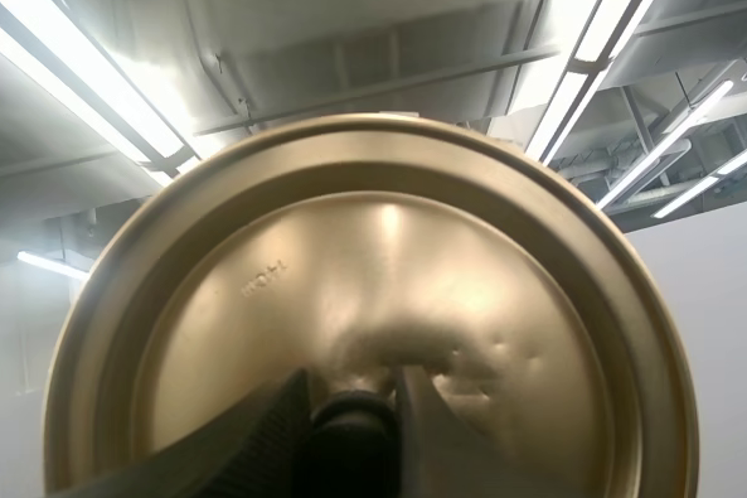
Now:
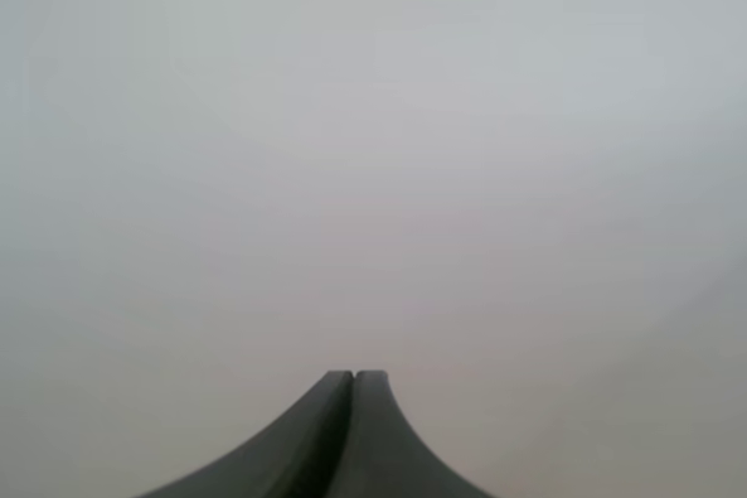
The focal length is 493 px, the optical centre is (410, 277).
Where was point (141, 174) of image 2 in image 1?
out of view
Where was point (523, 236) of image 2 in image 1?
out of view
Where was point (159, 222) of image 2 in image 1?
out of view
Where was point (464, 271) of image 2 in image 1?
out of view
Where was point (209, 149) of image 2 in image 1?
out of view
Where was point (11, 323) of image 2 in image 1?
out of view
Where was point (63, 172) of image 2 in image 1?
out of view
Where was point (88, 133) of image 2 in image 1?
out of view
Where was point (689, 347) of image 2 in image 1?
out of view
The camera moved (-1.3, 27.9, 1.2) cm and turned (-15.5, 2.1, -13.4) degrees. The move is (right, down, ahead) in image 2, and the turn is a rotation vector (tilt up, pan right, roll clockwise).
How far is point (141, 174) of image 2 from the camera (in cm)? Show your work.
Same point in image 1: out of view, so can't triangulate
Depth ≈ 48.8 cm
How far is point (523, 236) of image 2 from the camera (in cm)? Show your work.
Same point in image 1: out of view, so can't triangulate
Depth ≈ 51.5 cm
